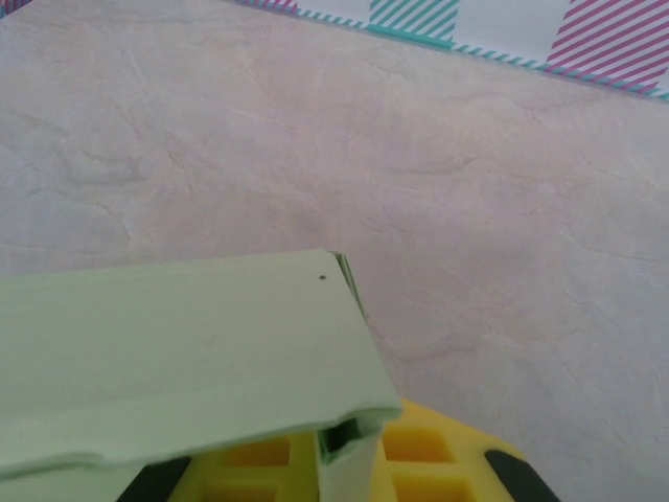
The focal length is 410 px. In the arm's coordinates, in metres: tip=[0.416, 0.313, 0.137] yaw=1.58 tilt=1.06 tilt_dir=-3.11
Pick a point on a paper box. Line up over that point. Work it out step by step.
Paper box: pixel (133, 366)
Where the gripper would land: (336, 407)
Error right in the image ≈ -0.027 m
Error up in the image ≈ -0.004 m
Image right, in the arm's axes = (cos(yaw), sin(yaw)) = (cos(1.58), sin(1.58)) = (-0.009, 1.000)
Image up, in the arm's axes = (-sin(yaw), cos(yaw)) = (-1.000, -0.009)
Move = error right · image right + error up · image up = -0.027 · (-0.009, 1.000) + (-0.004) · (-1.000, -0.009) = (0.004, -0.027) m
New position = tip + move = (0.416, 0.313) + (0.004, -0.027) = (0.420, 0.286) m
Distance to move = √(0.004² + (-0.027)²) = 0.027 m
Lined up already (within 0.02 m)? 0.027 ≥ 0.02, so no
